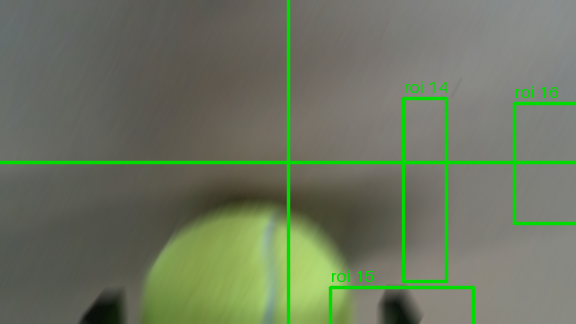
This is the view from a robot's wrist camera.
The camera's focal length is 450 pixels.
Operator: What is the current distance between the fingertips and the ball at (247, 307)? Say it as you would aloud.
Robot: Four centimetres
